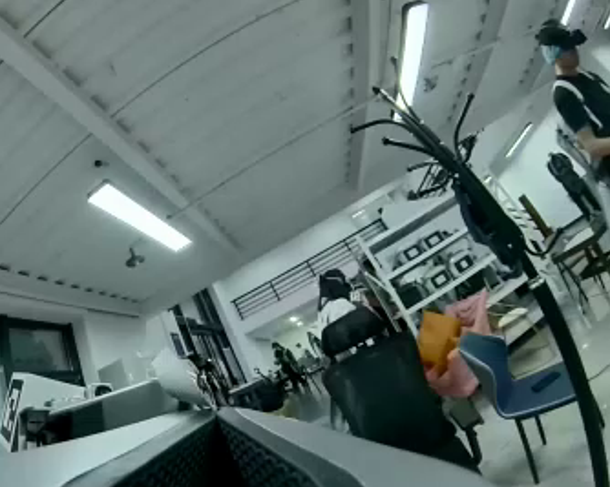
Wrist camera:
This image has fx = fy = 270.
### Of the spot at 22,99 and the spot at 358,183, which one is farther from the camera? Reply in plain English.
In this photo, of the spot at 358,183 and the spot at 22,99, the more distant one is the spot at 358,183.

### Work out how far the spot at 150,258 is from the camera's viewpoint. (in m) Reply in plain English.
The spot at 150,258 appears at a camera distance of 2.92 m.

### As seen in the photo, which lies farther from the camera: the spot at 428,296 or the spot at 442,135? Reply in plain English.
When the spot at 428,296 and the spot at 442,135 are compared by camera distance, the farther is the spot at 442,135.

### Is distance camera to the spot at 11,316 smaller than 4 m? Write 1 for yes and 0 for no.
1

### What is the Euclidean distance between the spot at 358,183 and the spot at 428,296 (m)? Reply in plain English.
The actual distance between the spot at 358,183 and the spot at 428,296 is close to 1.65 m.

### For this image, determine the depth of the spot at 126,179. (in m) Reply in plain English.
The spot at 126,179 appears at a camera distance of 1.85 m.

